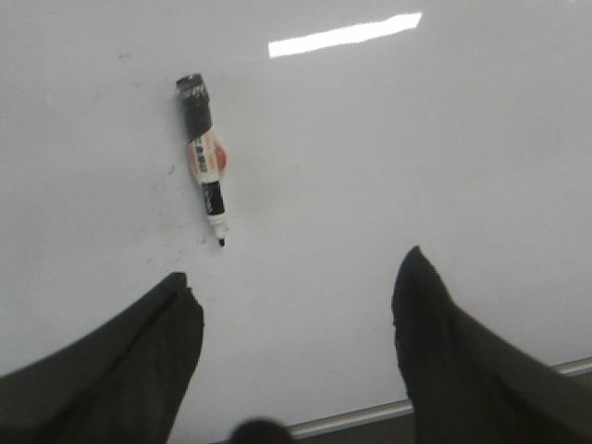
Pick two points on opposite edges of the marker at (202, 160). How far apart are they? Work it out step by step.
Real span ≈ 2.2 cm
Opposite edges: (189, 163), (217, 158)
Span in the image = √((217 - 189)² + (163 - 158)²) = 28 px
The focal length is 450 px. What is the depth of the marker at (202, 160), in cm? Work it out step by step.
Depth = focal length × real span / span in the image = 450 × 2.2 / 28 = 35.4 cm
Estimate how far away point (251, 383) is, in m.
0.434
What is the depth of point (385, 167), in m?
0.390
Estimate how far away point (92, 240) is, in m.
0.377
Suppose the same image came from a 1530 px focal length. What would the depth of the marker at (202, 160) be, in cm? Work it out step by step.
Depth = focal length × real span / span in the image = 1530 × 2.2 / 28 = 120.2 cm
